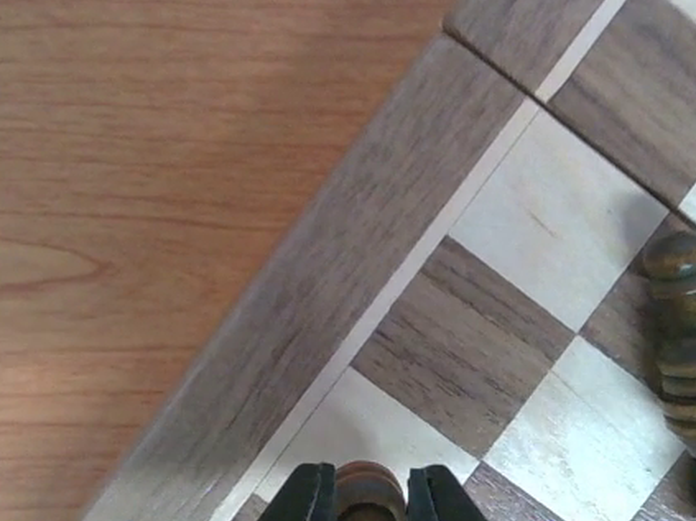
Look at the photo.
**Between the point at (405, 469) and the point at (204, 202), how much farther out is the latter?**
2.2cm

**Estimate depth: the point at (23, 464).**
14.2cm

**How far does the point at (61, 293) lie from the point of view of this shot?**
14.1cm

